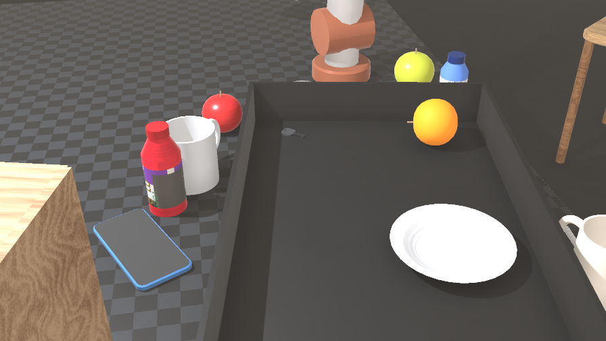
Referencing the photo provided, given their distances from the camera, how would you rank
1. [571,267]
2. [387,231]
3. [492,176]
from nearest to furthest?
[571,267], [387,231], [492,176]

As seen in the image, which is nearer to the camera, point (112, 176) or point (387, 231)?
point (387, 231)

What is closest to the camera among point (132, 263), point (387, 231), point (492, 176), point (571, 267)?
point (571, 267)

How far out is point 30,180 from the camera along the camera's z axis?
54.5cm

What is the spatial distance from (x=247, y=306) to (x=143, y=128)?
481mm

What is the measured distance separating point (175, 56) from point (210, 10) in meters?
0.301

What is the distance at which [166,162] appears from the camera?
2.770 feet

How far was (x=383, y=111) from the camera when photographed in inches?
43.54

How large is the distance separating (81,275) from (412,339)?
35.2cm

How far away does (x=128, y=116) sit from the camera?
1141mm

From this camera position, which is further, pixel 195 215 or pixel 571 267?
pixel 195 215

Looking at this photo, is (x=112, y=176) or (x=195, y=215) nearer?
(x=195, y=215)

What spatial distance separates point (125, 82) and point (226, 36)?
303mm

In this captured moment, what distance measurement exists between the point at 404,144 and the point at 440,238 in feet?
0.821

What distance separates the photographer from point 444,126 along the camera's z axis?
99.7 cm

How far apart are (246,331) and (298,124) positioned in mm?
479

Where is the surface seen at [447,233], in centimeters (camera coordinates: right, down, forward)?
(19.1, 8.3, 84.6)

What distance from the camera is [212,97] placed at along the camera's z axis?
41.99 inches

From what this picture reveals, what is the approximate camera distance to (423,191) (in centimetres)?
93.4

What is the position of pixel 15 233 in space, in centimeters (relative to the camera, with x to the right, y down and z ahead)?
(-21.8, 4.7, 48.4)

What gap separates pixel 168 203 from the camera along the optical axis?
87.8 cm

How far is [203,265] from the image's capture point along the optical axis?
0.805m

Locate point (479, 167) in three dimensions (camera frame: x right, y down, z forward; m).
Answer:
(0.274, -0.005, 0.989)
